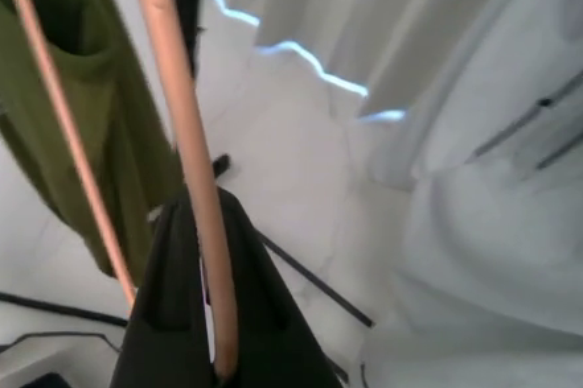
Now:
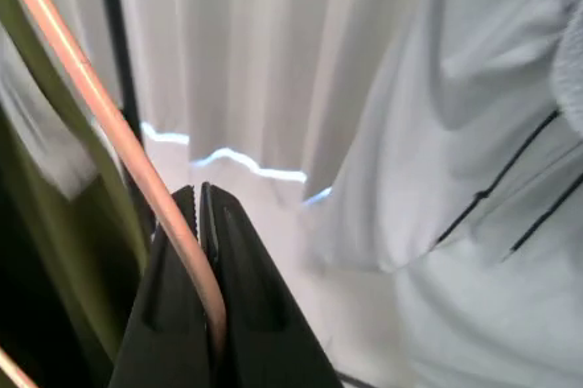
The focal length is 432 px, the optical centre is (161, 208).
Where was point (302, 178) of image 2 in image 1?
[363, 92]
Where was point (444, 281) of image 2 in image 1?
[460, 199]
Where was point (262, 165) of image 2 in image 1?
[327, 70]
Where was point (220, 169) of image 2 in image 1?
[283, 62]
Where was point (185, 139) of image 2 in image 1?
[255, 21]
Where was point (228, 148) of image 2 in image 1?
[297, 43]
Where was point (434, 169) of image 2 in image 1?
[503, 80]
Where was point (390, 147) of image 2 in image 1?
[465, 45]
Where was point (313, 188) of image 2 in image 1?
[373, 105]
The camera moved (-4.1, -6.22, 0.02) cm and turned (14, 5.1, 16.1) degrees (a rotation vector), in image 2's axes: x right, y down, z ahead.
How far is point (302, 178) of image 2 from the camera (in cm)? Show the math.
In image 1: (363, 92)
Lens distortion: small
Without the rotation = (363, 92) rotated by (-14, -5.1, -16.1) degrees = (288, 159)
Parallax in y = 159 − 178 = -19 px
Pixels from centre = 159 − 208 = -49 px
Depth = (focal length × move down − pixels from centre × move ahead) ÷ parallax = (432 × (-6.22) − (-49) × 0.02) ÷ (-19) = (-2687.04 − (-0.98)) ÷ (-19) = -2686.06 ÷ (-19) = 141.4 cm
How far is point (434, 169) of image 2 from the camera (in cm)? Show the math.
In image 1: (503, 80)
Lens distortion: too large to triangulate
Estimated depth ≈ 50.3 cm
